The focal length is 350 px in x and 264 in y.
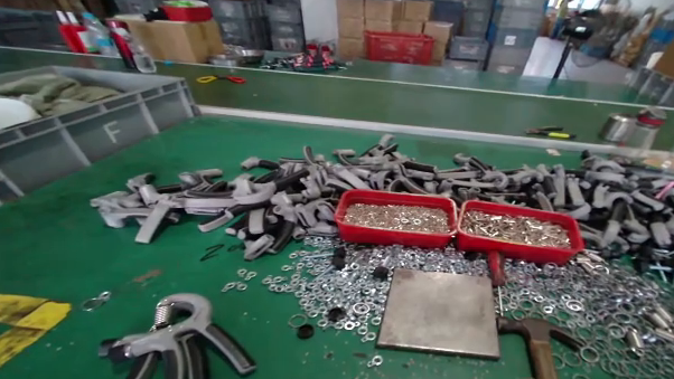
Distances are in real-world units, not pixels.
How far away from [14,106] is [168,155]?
0.994 feet

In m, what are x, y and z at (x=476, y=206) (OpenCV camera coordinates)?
(0.260, 0.043, 0.605)

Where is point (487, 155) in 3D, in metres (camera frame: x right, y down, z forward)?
(0.435, -0.129, 0.936)

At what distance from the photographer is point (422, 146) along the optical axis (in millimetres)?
991

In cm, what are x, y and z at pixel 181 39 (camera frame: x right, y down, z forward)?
(-63.7, -87.2, 176.1)

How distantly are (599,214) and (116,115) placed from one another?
1121mm

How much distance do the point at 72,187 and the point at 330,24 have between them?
4.023 meters

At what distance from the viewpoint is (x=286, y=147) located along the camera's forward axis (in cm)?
96.2

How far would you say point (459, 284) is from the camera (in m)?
0.482

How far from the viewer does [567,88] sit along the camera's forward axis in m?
2.198

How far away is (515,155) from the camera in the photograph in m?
0.940

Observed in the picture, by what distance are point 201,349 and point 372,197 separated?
375 millimetres

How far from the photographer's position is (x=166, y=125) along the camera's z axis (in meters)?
1.125

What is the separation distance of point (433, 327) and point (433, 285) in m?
0.084

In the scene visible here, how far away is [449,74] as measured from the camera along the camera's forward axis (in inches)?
153.54

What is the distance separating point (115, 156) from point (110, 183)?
170mm

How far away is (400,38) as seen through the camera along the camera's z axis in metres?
3.491

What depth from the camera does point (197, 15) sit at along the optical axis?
1.736 metres
